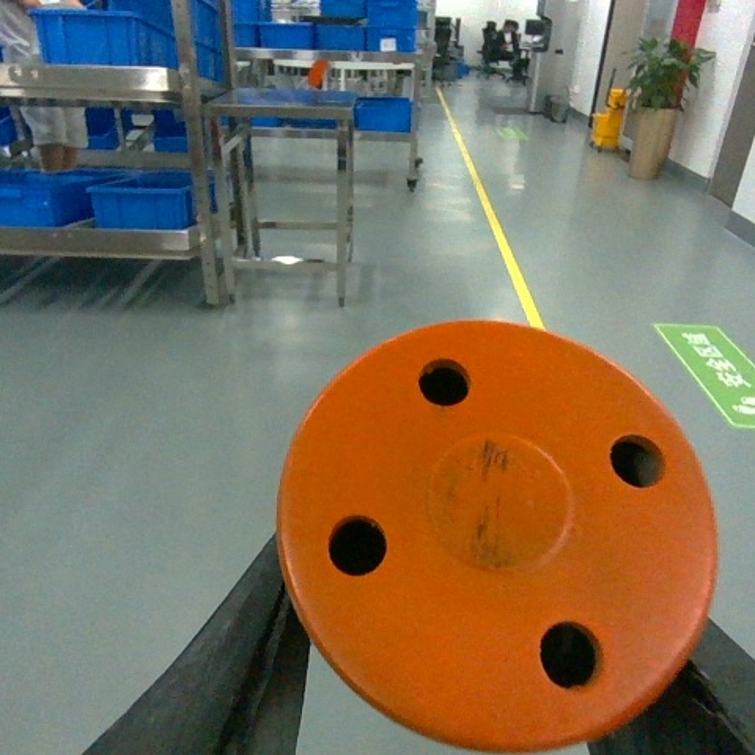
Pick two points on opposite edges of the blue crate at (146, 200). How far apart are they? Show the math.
Actual span: about 34.5 cm
Edge pixels: (92, 200), (192, 200)
Apparent span = 192 - 92 = 100 px
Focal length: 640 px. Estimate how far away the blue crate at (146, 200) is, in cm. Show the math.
Distance = focal length * actual span / apparent span = 640 * 34.5 / 100 = 220.8 cm
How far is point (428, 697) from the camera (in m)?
0.062
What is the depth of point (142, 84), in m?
1.986
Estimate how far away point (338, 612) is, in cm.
6.4
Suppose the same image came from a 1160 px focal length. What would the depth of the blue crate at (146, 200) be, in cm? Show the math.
Distance = focal length * actual span / apparent span = 1160 * 34.5 / 100 = 400.2 cm
